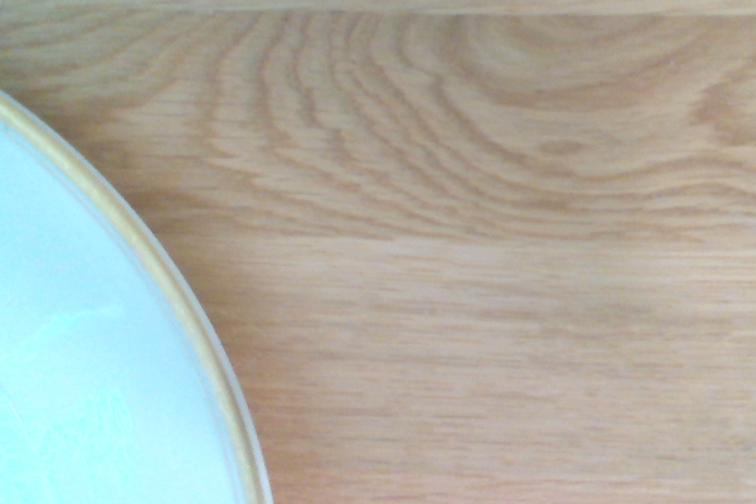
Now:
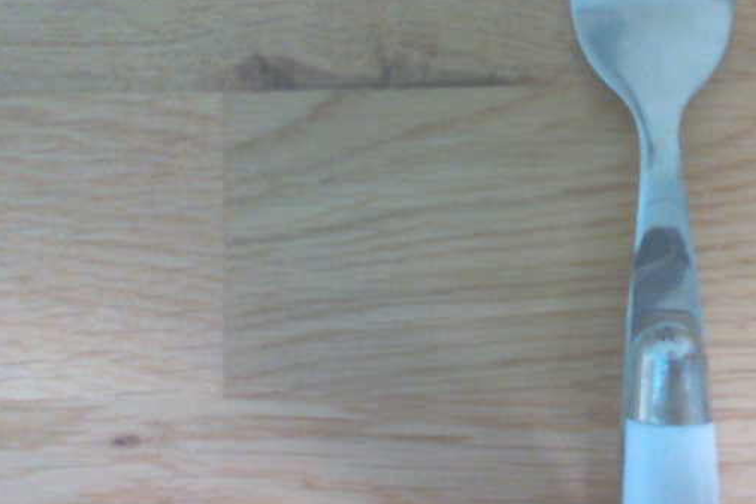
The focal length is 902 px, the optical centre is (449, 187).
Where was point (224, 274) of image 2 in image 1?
out of view
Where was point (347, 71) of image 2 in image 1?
out of view
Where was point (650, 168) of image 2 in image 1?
out of view
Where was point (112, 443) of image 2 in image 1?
out of view
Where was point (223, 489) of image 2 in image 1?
out of view
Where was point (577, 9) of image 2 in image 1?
out of view
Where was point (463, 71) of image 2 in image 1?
out of view
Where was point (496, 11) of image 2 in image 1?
out of view
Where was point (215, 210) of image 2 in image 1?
out of view
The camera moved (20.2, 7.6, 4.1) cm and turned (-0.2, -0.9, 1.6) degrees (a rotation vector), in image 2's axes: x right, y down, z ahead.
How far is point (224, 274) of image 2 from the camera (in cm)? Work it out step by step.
Same point in image 1: out of view, so can't triangulate
Depth by eye ≈ 15.1 cm
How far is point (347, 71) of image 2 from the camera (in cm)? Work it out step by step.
Same point in image 1: out of view, so can't triangulate
Depth by eye ≈ 15.2 cm
